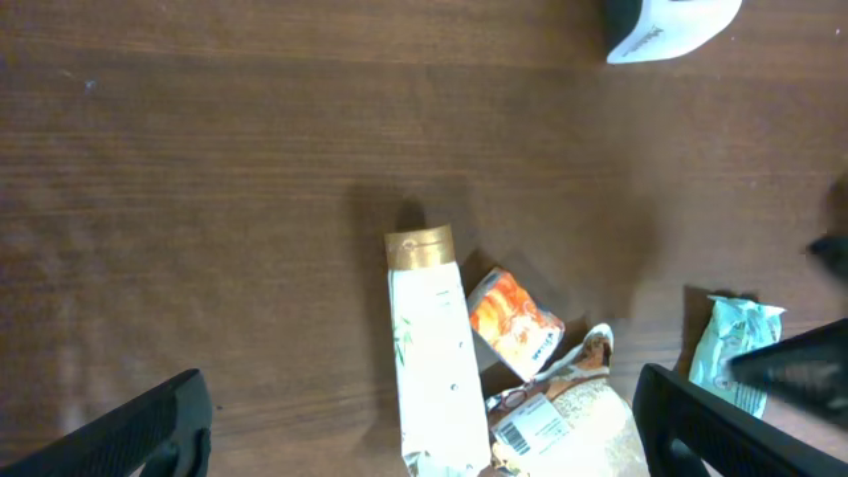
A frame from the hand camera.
Q: As a shutter curtain closes across the frame starting from the left, which is hidden last, the small orange packet at pixel <520, 329> or the white scanner at pixel <657, 28>?
A: the white scanner
Q: Sweeping your eyes across this photo in one direction, from which side, right or left, should you start so that the white scanner at pixel <657, 28> is seen before the barcode at pixel <510, 435>?
A: right
Q: If the left arm grips the gold cap at pixel <419, 249> across its width and the right arm grips the small orange packet at pixel <520, 329> the same way, which arm's gripper is open narrower, left arm or right arm?
A: left arm
Q: Is it false that the gold cap at pixel <419, 249> is bigger than the small orange packet at pixel <520, 329> in real life?
A: yes
